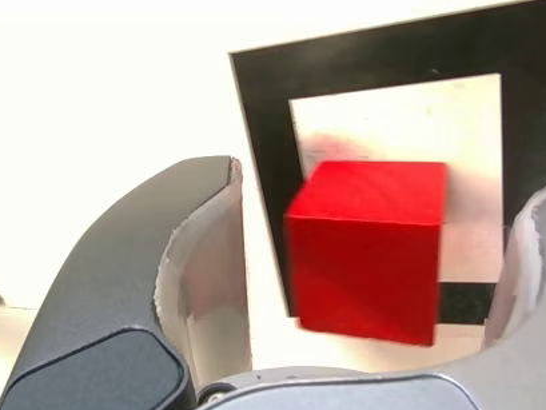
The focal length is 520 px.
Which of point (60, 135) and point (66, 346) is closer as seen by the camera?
point (66, 346)

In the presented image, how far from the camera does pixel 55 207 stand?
22.4cm

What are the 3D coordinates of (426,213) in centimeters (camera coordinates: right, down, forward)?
(4.0, 0.2, 13.9)

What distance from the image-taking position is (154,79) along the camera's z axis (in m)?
0.18

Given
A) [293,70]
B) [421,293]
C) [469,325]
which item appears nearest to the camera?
[421,293]

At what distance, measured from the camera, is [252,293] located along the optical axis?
212mm

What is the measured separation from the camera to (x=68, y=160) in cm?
21.0

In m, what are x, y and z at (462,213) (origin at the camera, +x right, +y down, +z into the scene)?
(0.060, 0.003, 0.171)

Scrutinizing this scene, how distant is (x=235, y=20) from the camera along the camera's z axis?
0.16m

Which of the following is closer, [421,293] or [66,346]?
[66,346]

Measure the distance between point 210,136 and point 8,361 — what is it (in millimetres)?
207

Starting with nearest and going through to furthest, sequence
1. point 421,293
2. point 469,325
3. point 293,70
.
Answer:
point 421,293
point 293,70
point 469,325

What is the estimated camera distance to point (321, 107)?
168mm

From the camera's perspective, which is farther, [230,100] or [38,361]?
[230,100]

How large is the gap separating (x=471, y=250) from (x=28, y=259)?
198 mm

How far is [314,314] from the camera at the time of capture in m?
0.16

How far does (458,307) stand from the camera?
18.7 centimetres

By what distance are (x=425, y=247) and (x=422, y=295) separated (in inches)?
0.59

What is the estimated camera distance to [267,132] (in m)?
0.18

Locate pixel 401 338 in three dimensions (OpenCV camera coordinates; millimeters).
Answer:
(36, 38, 151)

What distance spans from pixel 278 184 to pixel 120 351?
12.1 cm

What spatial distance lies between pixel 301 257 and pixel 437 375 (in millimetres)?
90
